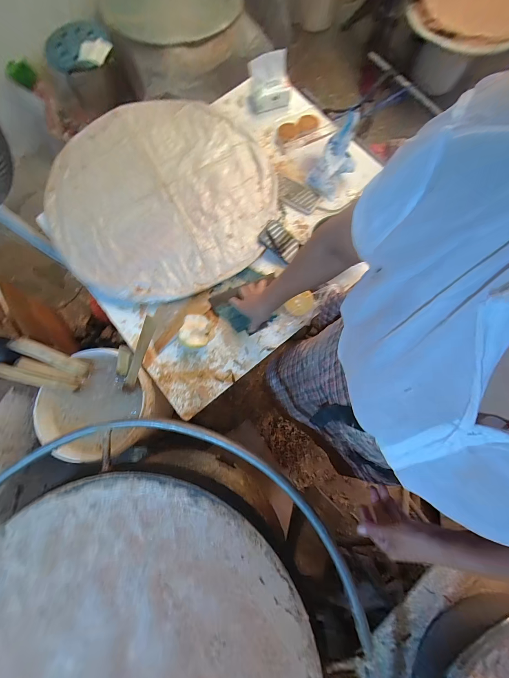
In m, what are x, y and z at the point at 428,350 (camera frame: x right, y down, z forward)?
(0.148, 0.010, 0.227)

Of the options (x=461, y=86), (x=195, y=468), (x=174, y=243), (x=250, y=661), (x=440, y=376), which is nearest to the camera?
(x=440, y=376)

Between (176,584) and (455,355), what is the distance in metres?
0.537

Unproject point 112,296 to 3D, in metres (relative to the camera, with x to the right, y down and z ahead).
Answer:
(-0.402, -0.121, 0.753)

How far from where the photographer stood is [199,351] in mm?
724

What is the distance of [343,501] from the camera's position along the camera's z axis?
123.0 centimetres

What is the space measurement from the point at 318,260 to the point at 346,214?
79mm

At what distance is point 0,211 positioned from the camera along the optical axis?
80.1cm

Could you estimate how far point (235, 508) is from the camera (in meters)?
0.469

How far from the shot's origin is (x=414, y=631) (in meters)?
0.602

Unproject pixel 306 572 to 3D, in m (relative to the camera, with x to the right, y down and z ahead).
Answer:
(0.199, 0.892, 1.016)

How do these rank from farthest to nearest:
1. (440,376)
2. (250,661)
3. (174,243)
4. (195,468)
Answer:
(174,243) > (195,468) > (250,661) > (440,376)

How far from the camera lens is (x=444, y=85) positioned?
1.579m

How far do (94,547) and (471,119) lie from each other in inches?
27.50

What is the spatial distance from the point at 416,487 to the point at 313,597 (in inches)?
50.05

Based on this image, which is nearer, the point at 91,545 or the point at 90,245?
the point at 91,545

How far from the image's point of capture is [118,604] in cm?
43.3

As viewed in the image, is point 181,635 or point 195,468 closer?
point 181,635

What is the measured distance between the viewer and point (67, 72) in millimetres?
1382

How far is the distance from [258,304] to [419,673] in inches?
34.90

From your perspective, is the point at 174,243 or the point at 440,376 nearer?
the point at 440,376

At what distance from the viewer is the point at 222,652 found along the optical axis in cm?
42.1

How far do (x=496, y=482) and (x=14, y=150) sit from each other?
102.24 inches
